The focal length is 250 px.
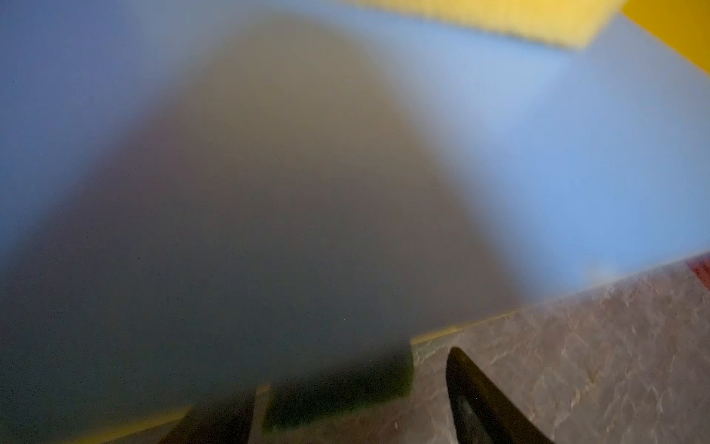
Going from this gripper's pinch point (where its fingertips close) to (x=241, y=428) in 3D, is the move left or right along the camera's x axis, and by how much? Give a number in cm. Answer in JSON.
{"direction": "left", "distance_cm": 3.8}

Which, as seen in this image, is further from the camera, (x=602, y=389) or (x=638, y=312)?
(x=638, y=312)

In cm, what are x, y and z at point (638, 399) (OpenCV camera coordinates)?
(19.8, 11.6, 17.3)

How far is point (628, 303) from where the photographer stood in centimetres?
21.4

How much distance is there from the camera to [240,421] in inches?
3.38

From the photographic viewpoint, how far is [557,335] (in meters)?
0.183

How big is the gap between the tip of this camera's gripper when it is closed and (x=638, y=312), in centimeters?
27.0

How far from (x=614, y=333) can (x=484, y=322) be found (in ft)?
0.384

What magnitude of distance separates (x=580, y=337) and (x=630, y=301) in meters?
0.078

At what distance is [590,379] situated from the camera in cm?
17.2

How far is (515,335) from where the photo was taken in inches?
6.89

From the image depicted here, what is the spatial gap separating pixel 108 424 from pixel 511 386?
0.687ft

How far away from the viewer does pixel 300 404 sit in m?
0.101

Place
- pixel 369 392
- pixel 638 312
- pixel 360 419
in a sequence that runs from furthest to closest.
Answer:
pixel 638 312 → pixel 360 419 → pixel 369 392

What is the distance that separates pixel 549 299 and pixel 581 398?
61mm

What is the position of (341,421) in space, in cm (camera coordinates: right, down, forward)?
(-0.6, 9.7, 12.8)

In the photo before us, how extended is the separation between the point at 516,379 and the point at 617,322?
4.66 inches

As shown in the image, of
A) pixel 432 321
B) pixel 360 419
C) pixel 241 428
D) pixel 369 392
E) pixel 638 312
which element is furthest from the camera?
pixel 638 312

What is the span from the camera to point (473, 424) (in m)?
0.079

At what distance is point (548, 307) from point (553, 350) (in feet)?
0.097

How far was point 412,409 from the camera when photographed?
5.45 inches

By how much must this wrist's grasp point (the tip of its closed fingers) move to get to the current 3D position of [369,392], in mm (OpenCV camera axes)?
(8, 20, 14)

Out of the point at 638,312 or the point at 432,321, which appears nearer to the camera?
the point at 432,321

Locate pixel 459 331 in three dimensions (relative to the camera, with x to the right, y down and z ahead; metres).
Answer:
(0.071, 0.069, 0.166)

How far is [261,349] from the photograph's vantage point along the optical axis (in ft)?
0.437
